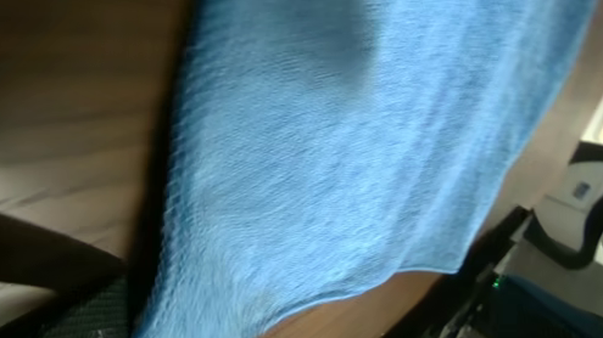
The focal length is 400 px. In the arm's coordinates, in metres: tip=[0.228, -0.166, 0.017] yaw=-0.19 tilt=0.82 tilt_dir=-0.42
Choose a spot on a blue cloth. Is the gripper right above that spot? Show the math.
Blue cloth: at (383, 50)
Where the gripper would land: (226, 229)
Error right in the picture ≈ 0.067 m
Error up in the picture ≈ 0.035 m
Picture right, in the arm's axes = (cos(yaw), sin(yaw)) = (cos(-0.19), sin(-0.19)) = (0.982, -0.189)
Picture up, in the arm's axes = (-sin(yaw), cos(yaw)) = (0.189, 0.982)
Move = error right × picture right + error up × picture up = 0.067 × (0.982, -0.189) + 0.035 × (0.189, 0.982) = (0.072, 0.022) m
Goal = tip + move = (0.228, -0.166) + (0.072, 0.022) = (0.300, -0.144) m
Length of the move = √(0.072² + 0.022²) = 0.075 m
Lined up (within 0.02 m)? 0.075 ≥ 0.02, so no
